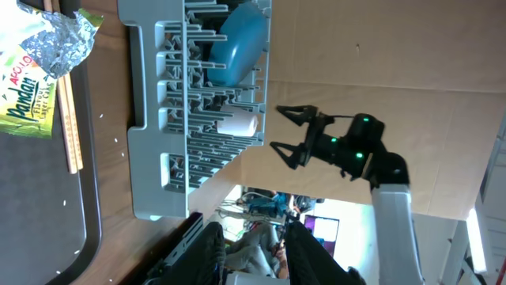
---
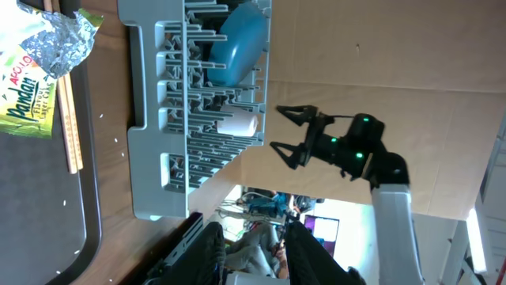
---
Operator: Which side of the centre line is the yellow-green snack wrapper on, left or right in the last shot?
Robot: Left.
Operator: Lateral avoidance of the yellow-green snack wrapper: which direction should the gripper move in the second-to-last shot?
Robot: Right.
